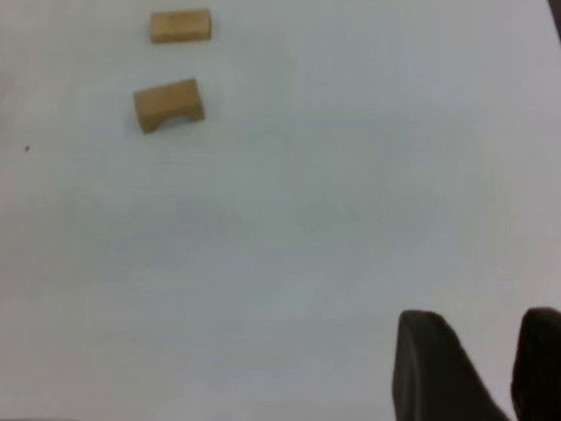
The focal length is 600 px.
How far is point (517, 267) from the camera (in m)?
0.530
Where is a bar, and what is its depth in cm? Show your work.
Location: (180, 24)
Endpoints: (149, 28), (210, 24)
Size in the image = sqrt((210 - 149)**2 + (28 - 24)**2) = 61 px
Physical size ~ 6.7 cm
Distance from the camera = focal length * physical size / size in the image = 600 * 6.7 / 61 = 65.9 cm
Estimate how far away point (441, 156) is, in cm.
58.7
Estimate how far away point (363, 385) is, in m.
0.489
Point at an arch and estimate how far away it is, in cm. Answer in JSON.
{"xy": [169, 105], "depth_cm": 58.1}
